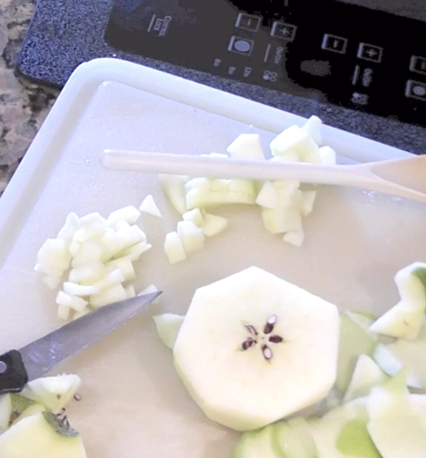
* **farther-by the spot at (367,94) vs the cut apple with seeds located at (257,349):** 10.6 cm
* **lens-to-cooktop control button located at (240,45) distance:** 53.5 cm
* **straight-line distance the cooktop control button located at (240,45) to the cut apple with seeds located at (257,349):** 18.7 cm
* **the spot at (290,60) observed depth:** 53.2 cm
